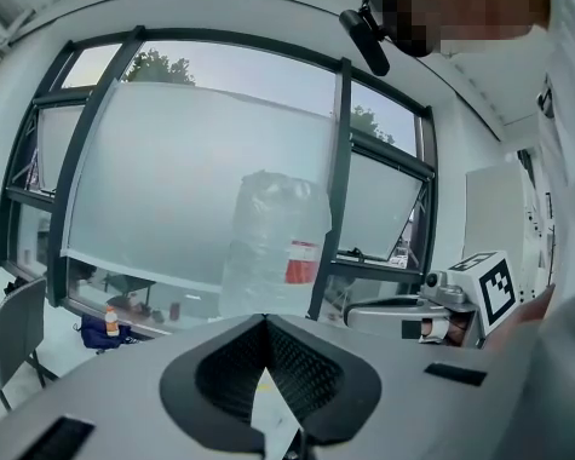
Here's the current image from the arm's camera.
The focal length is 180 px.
Judging from the image, how far is the bottle at pixel (276, 242) from the point at (385, 205)?
1. 14.9 inches
2. 26.5 inches
3. 47.4 inches
4. 8.3 inches
-> 3
between the bottle at pixel (276, 242) and the point at (171, 280) which is further from camera
1. the point at (171, 280)
2. the bottle at pixel (276, 242)
-> 1
The point at (241, 298) from the point at (122, 131), distance?
1. 50.4 inches
2. 85.6 inches
-> 1
